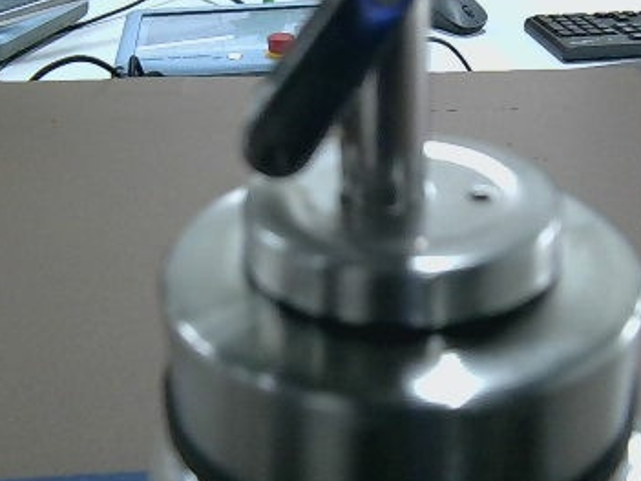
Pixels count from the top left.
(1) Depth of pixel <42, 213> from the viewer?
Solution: 45.3 cm
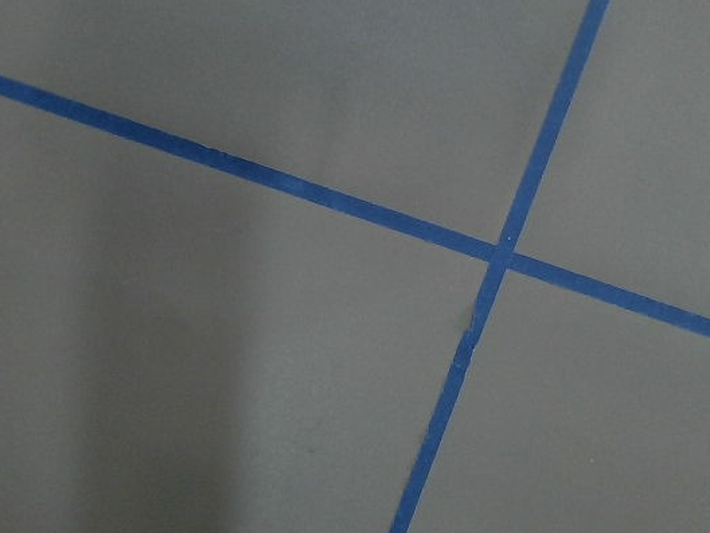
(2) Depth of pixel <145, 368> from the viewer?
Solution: 34.1 cm
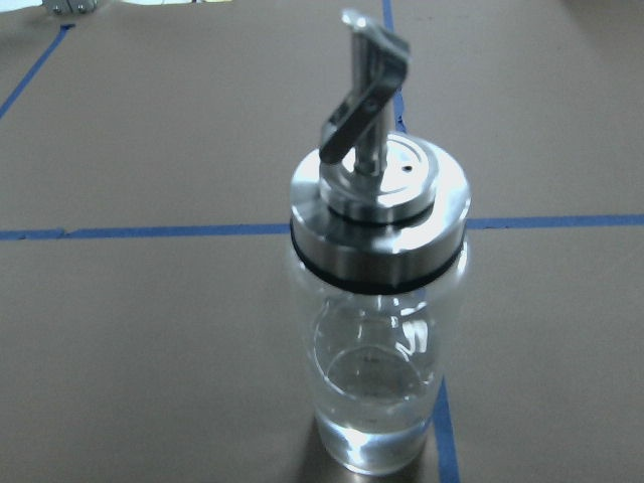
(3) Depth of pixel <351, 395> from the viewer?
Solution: 17.6 cm
